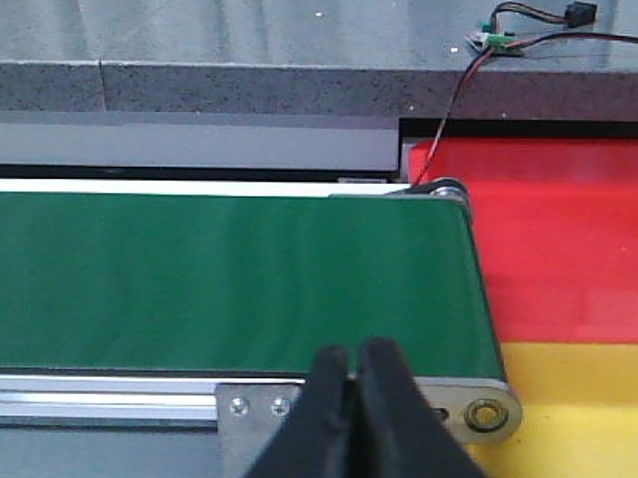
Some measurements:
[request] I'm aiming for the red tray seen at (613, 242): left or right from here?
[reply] Right.
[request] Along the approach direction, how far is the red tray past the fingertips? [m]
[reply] 0.37 meters.
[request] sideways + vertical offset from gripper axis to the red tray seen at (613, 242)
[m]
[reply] Right: 0.18 meters and down: 0.14 meters.
